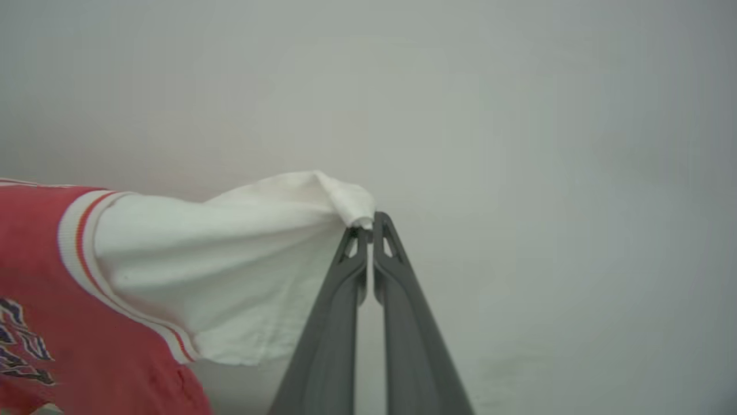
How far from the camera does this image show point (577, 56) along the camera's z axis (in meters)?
0.299

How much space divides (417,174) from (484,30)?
0.556 feet

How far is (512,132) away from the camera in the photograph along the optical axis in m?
0.331

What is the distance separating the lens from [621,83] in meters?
0.305

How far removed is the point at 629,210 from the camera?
0.359m

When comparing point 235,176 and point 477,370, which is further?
point 477,370

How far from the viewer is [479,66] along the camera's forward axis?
1.002 feet

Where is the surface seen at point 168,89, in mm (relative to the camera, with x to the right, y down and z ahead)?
(-218, -126, 303)

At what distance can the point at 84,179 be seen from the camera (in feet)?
1.089

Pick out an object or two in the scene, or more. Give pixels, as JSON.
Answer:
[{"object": "garment", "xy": [230, 264]}]

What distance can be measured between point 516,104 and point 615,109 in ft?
0.392

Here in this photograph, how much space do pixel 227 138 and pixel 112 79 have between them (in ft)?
0.446

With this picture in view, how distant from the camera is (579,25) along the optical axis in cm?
28.7

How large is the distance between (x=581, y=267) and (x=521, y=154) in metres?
0.195

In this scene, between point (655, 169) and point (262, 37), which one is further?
point (655, 169)

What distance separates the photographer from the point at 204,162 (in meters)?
0.332

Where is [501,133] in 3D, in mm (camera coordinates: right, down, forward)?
(159, -84, 332)

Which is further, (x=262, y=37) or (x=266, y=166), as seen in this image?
(x=266, y=166)
